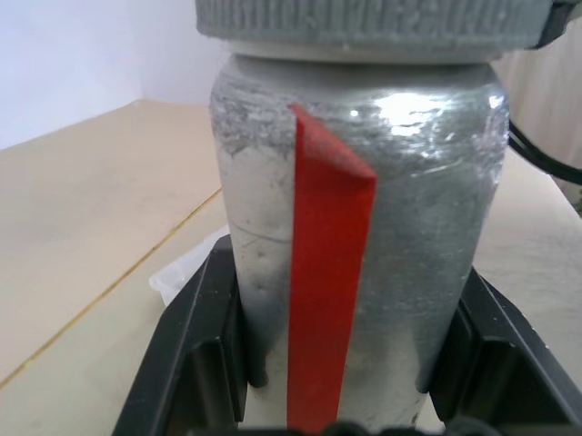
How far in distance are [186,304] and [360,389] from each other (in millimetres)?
35

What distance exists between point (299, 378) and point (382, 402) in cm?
1.8

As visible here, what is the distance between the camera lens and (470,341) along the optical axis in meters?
0.060

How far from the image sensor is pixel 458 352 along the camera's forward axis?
0.063m

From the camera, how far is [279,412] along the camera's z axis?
73 millimetres

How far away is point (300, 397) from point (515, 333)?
0.128 feet

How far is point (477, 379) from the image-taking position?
6.2 centimetres

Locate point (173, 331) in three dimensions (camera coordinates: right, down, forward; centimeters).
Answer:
(-2.0, 1.9, 6.0)

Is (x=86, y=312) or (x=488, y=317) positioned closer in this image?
(x=488, y=317)

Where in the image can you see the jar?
(365, 228)

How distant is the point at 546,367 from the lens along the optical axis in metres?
0.056

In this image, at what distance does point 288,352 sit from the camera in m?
0.061

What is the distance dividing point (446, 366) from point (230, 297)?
0.043m

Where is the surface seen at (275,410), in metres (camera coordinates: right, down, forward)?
(-0.003, 0.039, 0.073)

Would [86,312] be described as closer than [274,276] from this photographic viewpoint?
No

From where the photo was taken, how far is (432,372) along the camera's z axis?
0.070 metres

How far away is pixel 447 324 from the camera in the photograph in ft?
0.210
